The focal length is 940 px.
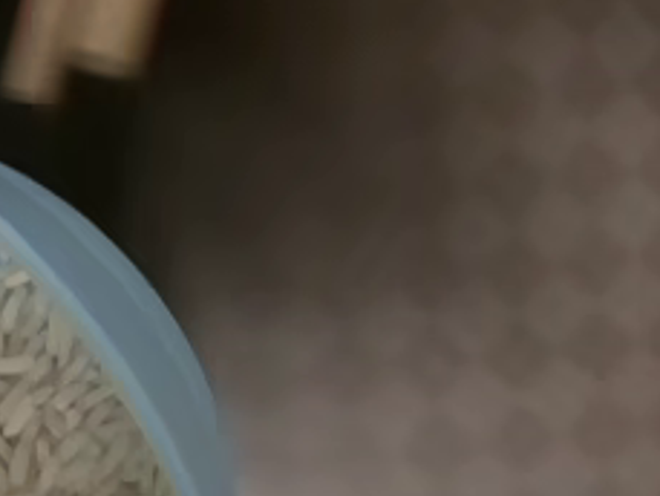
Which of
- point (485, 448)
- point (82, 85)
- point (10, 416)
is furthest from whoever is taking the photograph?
point (485, 448)

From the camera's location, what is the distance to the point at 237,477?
0.183 metres

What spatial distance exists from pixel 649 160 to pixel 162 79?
0.101 m

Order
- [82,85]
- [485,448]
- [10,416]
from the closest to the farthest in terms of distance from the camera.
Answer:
[10,416]
[82,85]
[485,448]

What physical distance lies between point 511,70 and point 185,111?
6.6 cm

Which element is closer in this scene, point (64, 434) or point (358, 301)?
point (64, 434)

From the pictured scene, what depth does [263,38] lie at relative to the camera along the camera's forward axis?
182 millimetres

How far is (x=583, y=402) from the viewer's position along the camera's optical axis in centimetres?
19.9

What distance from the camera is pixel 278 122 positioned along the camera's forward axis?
0.600ft

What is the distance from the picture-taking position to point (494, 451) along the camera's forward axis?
0.640 ft

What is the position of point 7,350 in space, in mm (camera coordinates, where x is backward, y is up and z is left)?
(-108, -12, 39)

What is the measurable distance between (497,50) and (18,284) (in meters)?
0.118

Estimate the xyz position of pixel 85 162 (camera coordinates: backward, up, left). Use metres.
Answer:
(-0.175, 0.016, 0.047)

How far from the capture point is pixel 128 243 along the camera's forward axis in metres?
0.177

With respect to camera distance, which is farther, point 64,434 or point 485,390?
point 485,390

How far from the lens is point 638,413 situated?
0.202 metres

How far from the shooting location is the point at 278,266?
184mm

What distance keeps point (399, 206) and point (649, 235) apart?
0.175ft

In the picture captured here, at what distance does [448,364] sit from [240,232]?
1.96 inches

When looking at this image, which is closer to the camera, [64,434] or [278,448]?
[64,434]

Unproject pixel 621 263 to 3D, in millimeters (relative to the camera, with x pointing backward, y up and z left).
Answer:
(-200, -3, -59)

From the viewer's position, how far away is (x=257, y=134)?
182mm

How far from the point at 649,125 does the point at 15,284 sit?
0.140m
